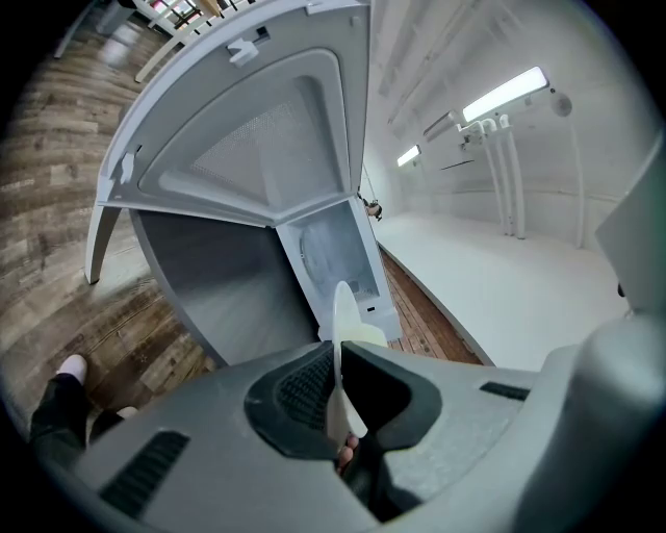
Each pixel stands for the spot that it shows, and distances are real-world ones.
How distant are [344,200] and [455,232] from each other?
2.408 metres

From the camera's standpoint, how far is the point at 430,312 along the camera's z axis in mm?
1108

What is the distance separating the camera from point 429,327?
995 mm

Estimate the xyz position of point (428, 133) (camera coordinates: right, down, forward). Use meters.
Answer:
(1.654, -2.317, 2.046)

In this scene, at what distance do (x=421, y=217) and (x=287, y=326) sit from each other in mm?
4159

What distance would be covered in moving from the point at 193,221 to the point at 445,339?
50.11 inches

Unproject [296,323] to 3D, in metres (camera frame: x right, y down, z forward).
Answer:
(-0.099, 0.152, 0.386)

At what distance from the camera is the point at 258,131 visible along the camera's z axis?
4.37 inches

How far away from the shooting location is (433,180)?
292.1 centimetres

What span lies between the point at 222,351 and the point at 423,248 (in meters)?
2.244

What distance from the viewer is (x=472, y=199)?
2.036m

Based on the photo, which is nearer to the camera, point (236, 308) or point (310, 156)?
point (310, 156)

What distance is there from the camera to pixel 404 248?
85.66 inches

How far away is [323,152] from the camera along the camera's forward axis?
0.177m

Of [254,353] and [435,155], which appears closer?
[254,353]

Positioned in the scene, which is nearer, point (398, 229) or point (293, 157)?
point (293, 157)

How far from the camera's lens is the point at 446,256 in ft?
4.967
